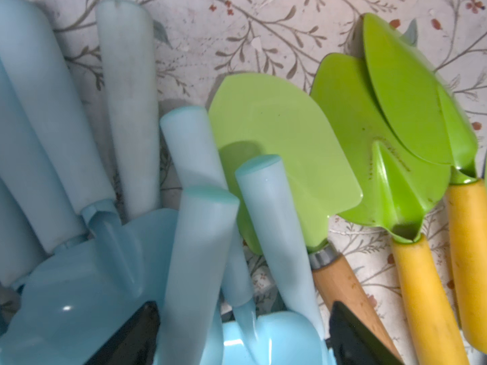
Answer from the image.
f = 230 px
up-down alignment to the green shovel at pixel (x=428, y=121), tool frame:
Up by 0.060m.
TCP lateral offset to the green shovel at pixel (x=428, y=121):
Right by 0.101m.
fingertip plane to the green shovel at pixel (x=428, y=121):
0.062m.
